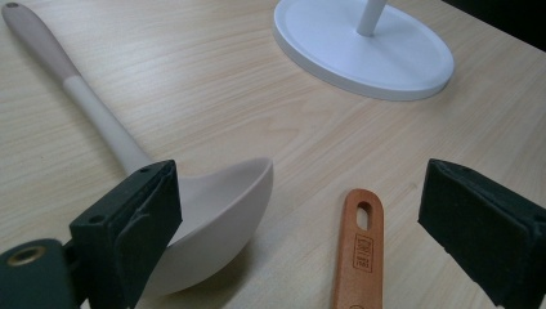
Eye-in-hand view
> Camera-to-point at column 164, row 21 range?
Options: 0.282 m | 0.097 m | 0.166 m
0.282 m
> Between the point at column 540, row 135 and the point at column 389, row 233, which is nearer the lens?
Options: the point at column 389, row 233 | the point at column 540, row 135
the point at column 389, row 233
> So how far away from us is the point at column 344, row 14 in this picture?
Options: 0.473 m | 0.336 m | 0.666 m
0.336 m
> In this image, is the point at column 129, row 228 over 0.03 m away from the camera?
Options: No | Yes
Yes
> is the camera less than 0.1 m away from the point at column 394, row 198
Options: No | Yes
No
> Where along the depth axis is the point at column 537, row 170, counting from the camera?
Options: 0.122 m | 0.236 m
0.236 m
